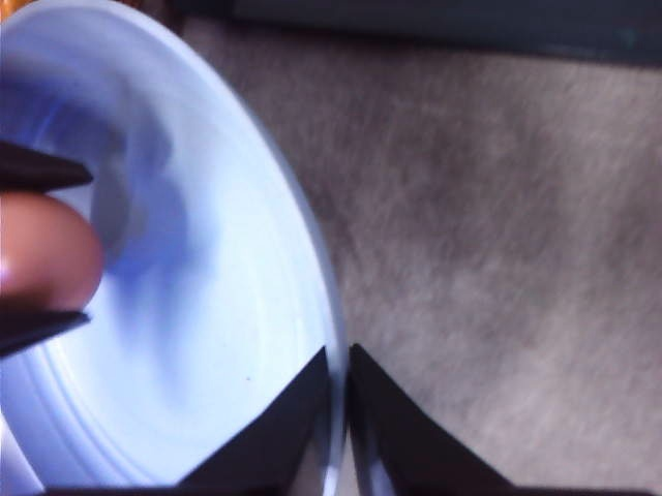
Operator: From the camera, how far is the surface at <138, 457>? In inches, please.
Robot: About 6.9 in.
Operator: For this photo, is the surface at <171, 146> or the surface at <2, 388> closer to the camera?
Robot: The surface at <171, 146>.
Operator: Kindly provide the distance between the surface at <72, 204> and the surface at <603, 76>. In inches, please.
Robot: About 7.7 in.
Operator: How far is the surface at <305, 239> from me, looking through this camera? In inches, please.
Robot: About 3.8 in.
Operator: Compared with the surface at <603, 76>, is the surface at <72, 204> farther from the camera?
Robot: Yes.
